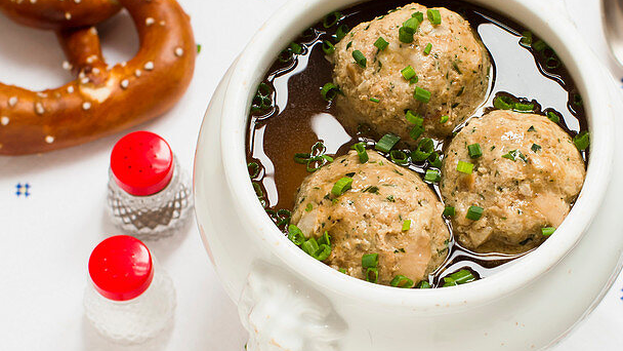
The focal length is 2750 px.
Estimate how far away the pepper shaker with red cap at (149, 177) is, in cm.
100.9
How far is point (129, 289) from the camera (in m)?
1.00
